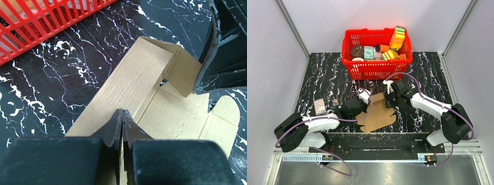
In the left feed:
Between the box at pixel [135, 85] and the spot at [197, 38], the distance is 22.4 cm.
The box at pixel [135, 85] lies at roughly 16.5 cm from the camera.
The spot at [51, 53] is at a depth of 29.5 cm.
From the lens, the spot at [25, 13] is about 24.0 cm away.
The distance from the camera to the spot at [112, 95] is 16.0 cm.
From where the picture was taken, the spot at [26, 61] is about 28.9 cm away.
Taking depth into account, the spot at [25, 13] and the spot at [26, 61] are 8.7 cm apart.
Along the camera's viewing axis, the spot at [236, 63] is 14.0 cm out.
